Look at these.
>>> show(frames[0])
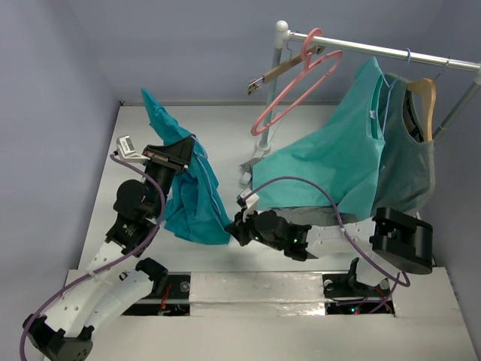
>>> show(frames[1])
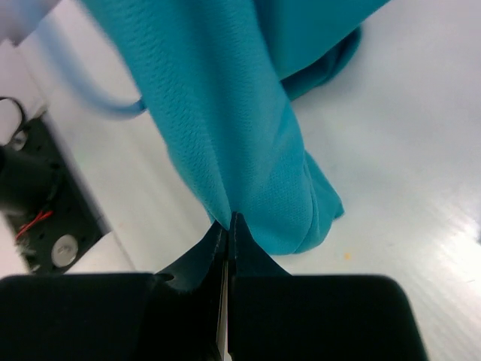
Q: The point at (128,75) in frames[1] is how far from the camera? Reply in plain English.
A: Its depth is about 13.1 inches.
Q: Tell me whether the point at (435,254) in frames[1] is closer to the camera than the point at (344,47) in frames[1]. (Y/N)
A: Y.
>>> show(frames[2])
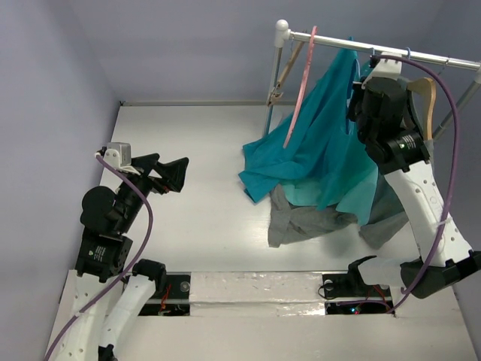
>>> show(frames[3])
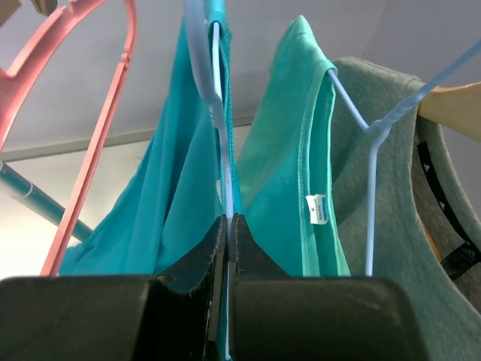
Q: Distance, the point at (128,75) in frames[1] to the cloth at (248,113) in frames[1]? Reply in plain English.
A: 10.8 inches or so.
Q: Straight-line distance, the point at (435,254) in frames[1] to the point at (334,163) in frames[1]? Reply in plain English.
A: The distance is about 3.5 inches.
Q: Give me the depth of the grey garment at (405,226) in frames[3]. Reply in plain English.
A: 9.7 inches from the camera.
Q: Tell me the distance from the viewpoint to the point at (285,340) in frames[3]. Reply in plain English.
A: 1.2 inches from the camera.
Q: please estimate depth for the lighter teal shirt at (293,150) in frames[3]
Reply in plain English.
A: Its depth is about 10.9 inches.
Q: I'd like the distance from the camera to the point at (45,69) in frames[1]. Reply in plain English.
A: Somewhere near 15.5 inches.
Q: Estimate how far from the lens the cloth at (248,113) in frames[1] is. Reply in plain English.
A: Approximately 4.5 inches.
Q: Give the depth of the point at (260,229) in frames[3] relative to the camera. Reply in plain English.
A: 13.3 inches from the camera.
